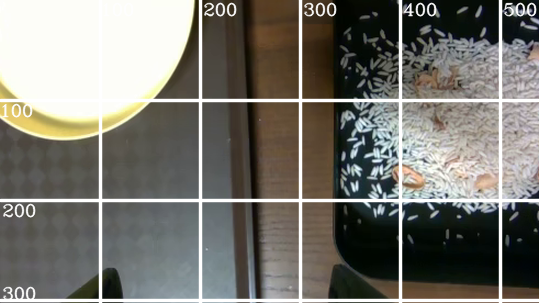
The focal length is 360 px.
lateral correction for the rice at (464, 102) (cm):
right: 14.8
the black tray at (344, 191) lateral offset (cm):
right: 8.2
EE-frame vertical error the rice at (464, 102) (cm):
up: 1.8
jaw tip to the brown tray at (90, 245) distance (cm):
20.1
